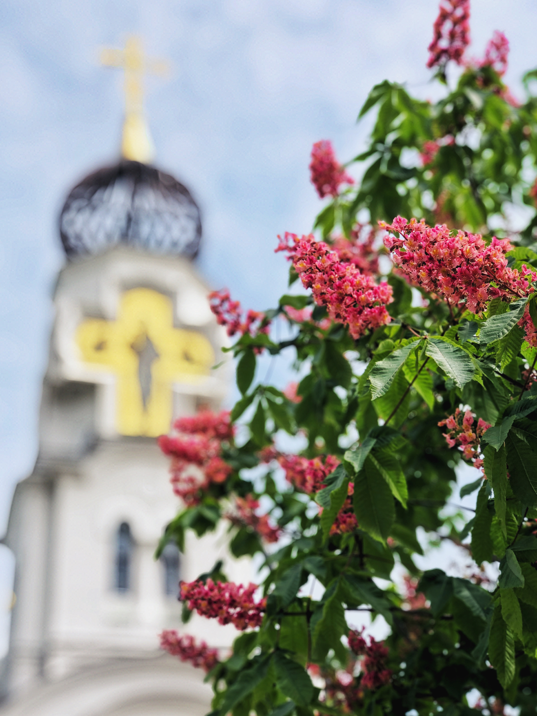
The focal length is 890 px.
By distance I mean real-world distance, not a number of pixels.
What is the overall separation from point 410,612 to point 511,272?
1746 millimetres

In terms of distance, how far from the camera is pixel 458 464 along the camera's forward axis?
4539 mm

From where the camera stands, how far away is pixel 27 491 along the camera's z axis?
1521cm

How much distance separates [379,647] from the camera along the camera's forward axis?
337 centimetres

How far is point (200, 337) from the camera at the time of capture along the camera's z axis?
55.4 feet

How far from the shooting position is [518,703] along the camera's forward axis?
12.1ft

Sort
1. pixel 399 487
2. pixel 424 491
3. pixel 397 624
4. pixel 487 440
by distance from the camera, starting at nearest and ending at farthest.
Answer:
pixel 487 440 → pixel 399 487 → pixel 397 624 → pixel 424 491

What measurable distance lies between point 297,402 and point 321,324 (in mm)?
456

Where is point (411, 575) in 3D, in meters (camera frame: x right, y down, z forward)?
(0.69, 1.06, 4.30)

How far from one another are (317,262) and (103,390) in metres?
13.6

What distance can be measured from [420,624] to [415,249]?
1.96 m

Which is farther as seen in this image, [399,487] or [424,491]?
[424,491]

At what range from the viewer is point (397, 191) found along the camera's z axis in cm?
406

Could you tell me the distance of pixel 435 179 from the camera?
15.1ft

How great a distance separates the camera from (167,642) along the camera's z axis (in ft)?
12.9

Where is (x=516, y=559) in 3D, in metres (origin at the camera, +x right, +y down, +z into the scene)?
(0.62, 0.50, 2.21)

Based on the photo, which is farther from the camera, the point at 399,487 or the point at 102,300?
the point at 102,300

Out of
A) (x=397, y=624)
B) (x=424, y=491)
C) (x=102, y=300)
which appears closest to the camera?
(x=397, y=624)

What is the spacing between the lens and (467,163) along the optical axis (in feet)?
16.9

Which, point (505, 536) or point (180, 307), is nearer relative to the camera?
point (505, 536)

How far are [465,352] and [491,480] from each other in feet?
1.01

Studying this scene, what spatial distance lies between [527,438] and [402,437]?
469mm

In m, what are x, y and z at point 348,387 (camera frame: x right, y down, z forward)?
(0.30, 0.11, 3.35)
